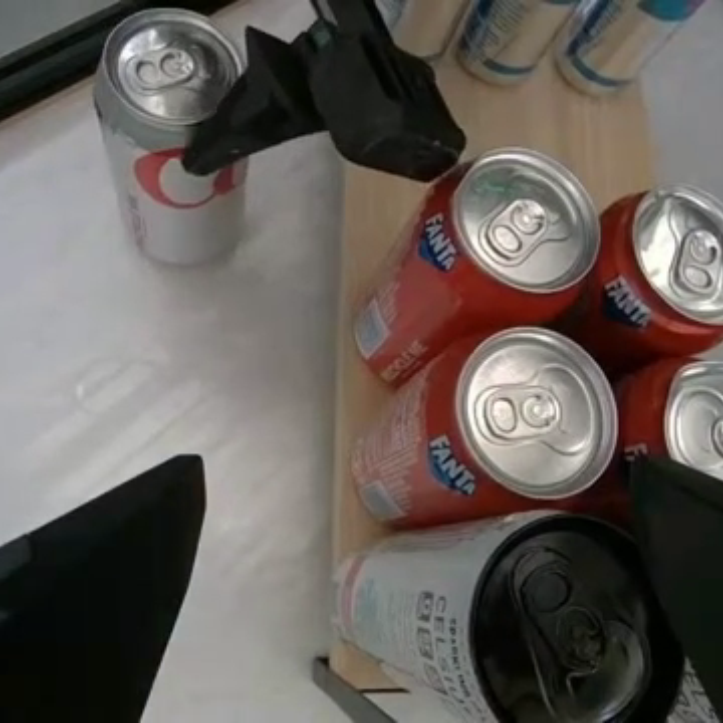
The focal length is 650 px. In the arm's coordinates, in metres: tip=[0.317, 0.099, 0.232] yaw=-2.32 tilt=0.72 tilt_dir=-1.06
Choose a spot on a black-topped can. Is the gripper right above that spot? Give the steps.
Black-topped can: at (499, 609)
Going straight down, the gripper lands at: (252, 554)
Error right in the picture ≈ 0.035 m
Error up in the picture ≈ -0.022 m
Picture right, in the arm's axes = (cos(yaw), sin(yaw)) = (cos(-2.32), sin(-2.32)) = (-0.681, -0.732)
Picture up, in the arm's axes = (-sin(yaw), cos(yaw)) = (0.732, -0.681)
Move = error right * picture right + error up * picture up = 0.035 * (-0.681, -0.732) + (-0.022) * (0.732, -0.681) = (-0.040, -0.011) m
Goal = tip + move = (0.317, 0.099) + (-0.040, -0.011) = (0.277, 0.088) m
Length of the move = sqrt((-0.040)^2 + (-0.011)^2) = 0.041 m
Lined up (within 0.02 m)? 0.041 >= 0.02, so no
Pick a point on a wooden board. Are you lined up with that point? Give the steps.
Wooden board: at (589, 131)
Going straight down, the gripper lands at: (252, 554)
Error right in the picture ≈ 0.188 m
Error up in the picture ≈ 0.249 m
Picture right, in the arm's axes = (cos(yaw), sin(yaw)) = (cos(-2.32), sin(-2.32)) = (-0.681, -0.732)
Picture up, in the arm's axes = (-sin(yaw), cos(yaw)) = (0.732, -0.681)
Move = error right * picture right + error up * picture up = 0.188 * (-0.681, -0.732) + 0.249 * (0.732, -0.681) = (0.054, -0.307) m
Goal = tip + move = (0.317, 0.099) + (0.054, -0.307) = (0.371, -0.208) m
Length of the move = sqrt(0.054^2 + (-0.307)^2) = 0.312 m
Lined up (within 0.02 m)? 0.312 >= 0.02, so no
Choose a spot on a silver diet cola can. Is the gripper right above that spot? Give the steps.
Silver diet cola can: at (169, 71)
Going straight down, the gripper lands at: (252, 554)
Error right in the picture ≈ -0.055 m
Error up in the picture ≈ 0.173 m
Picture right, in the arm's axes = (cos(yaw), sin(yaw)) = (cos(-2.32), sin(-2.32)) = (-0.681, -0.732)
Picture up, in the arm's axes = (-sin(yaw), cos(yaw)) = (0.732, -0.681)
Move = error right * picture right + error up * picture up = -0.055 * (-0.681, -0.732) + 0.173 * (0.732, -0.681) = (0.164, -0.078) m
Goal = tip + move = (0.317, 0.099) + (0.164, -0.078) = (0.481, 0.021) m
Length of the move = sqrt(0.164^2 + (-0.078)^2) = 0.182 m
Lined up (within 0.02 m)? 0.182 >= 0.02, so no
